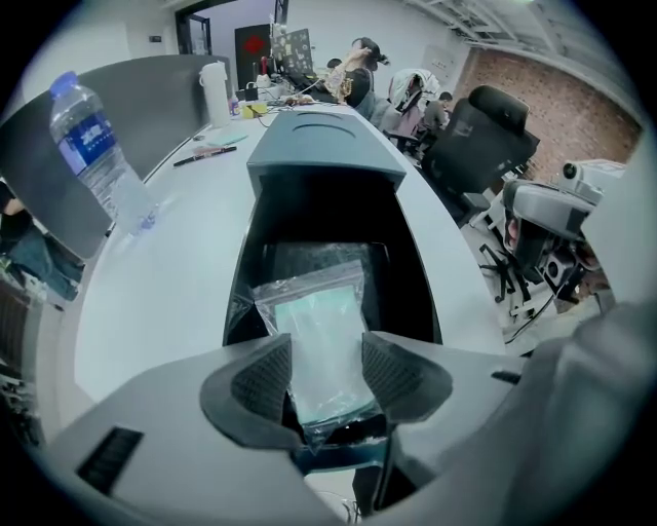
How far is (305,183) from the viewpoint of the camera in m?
0.13

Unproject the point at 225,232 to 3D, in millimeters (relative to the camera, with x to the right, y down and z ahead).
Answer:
(-115, -32, 154)

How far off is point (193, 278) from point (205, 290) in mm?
21

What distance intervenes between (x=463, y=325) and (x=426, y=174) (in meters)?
1.08

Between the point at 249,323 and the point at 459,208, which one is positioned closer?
the point at 249,323

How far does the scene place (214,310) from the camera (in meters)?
0.12

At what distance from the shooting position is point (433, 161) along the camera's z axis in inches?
30.07

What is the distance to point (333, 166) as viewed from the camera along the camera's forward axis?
0.12 meters

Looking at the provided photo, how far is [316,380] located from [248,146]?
0.40 meters

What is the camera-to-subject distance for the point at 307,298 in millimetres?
113

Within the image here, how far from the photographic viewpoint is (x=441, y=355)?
0.05 meters

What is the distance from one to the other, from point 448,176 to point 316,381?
1110 mm

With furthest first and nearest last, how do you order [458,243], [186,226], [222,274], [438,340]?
[458,243], [186,226], [222,274], [438,340]

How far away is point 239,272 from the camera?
0.09 metres

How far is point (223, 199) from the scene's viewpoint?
0.18 metres

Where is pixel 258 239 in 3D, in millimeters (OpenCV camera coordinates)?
(-56, -17, 117)

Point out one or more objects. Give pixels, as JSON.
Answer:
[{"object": "blue cap", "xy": [65, 82]}]

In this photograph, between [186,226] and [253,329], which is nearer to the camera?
[253,329]
